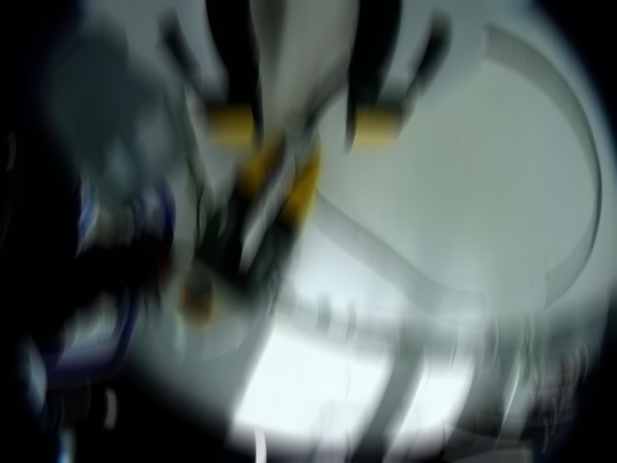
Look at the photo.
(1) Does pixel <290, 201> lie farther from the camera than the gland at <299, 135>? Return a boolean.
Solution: True
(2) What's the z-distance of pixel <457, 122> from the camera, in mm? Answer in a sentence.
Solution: Pixel <457, 122> sits 107 millimeters from the camera.
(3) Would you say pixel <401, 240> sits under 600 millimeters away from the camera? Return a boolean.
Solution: True
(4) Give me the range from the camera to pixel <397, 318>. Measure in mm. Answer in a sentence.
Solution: The camera sees pixel <397, 318> at a depth of 784 millimeters.
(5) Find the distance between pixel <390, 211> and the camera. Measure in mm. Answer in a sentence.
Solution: Along the camera's viewing axis, pixel <390, 211> is 233 millimeters out.
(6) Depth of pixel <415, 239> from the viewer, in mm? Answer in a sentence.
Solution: The camera sees pixel <415, 239> at a depth of 260 millimeters.
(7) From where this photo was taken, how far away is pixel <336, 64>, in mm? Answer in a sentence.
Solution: The camera is separated from pixel <336, 64> by 111 millimeters.
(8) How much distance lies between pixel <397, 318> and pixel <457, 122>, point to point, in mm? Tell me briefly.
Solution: Straight-line distance, pixel <397, 318> to pixel <457, 122>: 882 millimeters.
